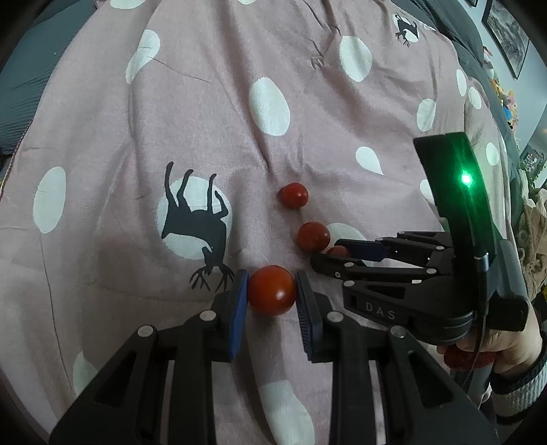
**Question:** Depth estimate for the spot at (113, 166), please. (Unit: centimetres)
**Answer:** 14.2

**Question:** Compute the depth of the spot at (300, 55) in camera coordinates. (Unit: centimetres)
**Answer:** 21.2

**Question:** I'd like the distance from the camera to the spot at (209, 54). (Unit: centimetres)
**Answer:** 16.9

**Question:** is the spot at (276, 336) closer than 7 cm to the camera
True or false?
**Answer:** False

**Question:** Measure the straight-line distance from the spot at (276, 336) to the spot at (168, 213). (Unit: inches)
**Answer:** 4.8

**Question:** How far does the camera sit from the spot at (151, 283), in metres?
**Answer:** 0.136

